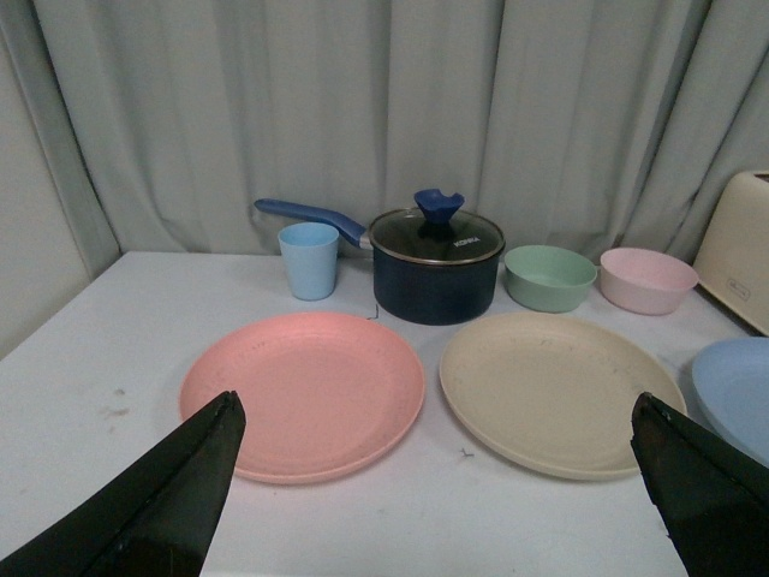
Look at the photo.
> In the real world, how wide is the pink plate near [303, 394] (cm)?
21.9 centimetres.
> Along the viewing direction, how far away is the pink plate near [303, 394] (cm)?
47.1 centimetres.
